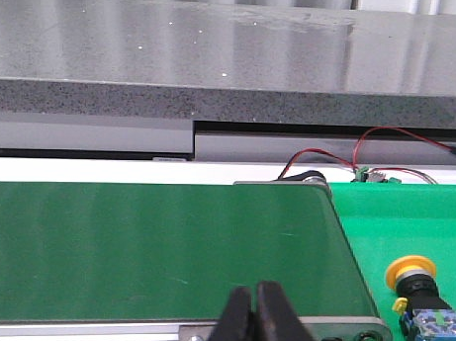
If this photo were printed on thin paper and held up to a light, would the green belt near 136,250 look to the right or left of the button near 425,305 when seen from the front? Answer in JSON.
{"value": "left"}
If the button near 425,305 is nudged a bit to the right in the camera view, does the horizontal gap between it and the green belt near 136,250 shrink? Answer in JSON.
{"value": "no"}
